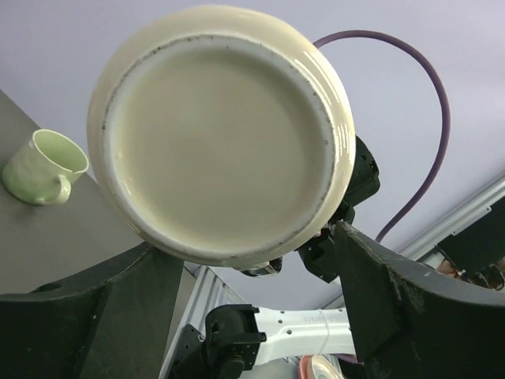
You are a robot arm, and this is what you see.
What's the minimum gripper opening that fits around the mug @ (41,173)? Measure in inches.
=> 3.6 inches
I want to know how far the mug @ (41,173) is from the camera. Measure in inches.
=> 17.3 inches
